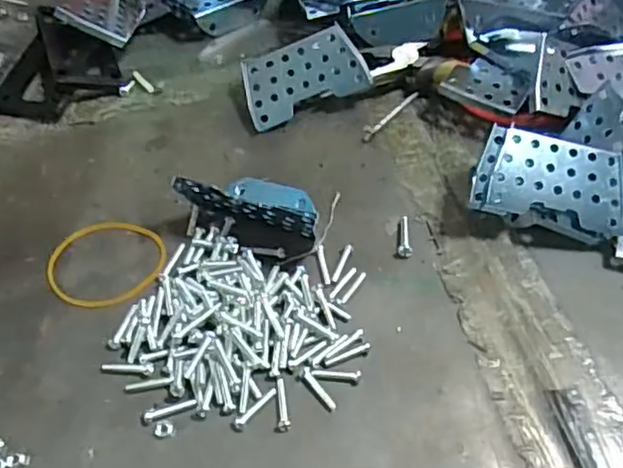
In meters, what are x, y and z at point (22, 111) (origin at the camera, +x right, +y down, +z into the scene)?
(-0.174, -0.074, 0.379)

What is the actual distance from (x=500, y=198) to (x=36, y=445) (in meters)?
0.242

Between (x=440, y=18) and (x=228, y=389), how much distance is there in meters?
0.256

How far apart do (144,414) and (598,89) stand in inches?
11.31

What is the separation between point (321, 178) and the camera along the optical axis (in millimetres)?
352

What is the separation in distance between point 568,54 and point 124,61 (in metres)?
0.269

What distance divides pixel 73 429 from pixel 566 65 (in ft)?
1.027

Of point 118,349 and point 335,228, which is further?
point 335,228

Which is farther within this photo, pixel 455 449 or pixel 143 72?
pixel 143 72

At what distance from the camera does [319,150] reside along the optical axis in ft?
1.195

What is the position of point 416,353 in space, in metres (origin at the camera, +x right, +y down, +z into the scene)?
(0.048, 0.056, 0.292)

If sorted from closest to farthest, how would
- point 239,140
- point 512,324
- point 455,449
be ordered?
point 455,449 → point 512,324 → point 239,140

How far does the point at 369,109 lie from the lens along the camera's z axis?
1.249ft

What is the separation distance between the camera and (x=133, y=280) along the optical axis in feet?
1.034

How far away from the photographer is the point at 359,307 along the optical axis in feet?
0.996

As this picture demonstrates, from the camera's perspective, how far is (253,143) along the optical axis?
0.368 m

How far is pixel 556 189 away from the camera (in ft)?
1.041

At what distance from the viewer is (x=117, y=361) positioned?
0.289 meters

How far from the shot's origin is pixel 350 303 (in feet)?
0.999

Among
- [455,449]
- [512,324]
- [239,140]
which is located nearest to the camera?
[455,449]

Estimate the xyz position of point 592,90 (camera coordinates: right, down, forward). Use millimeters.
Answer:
(155, -79, 347)

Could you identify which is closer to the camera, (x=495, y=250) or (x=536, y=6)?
(x=495, y=250)
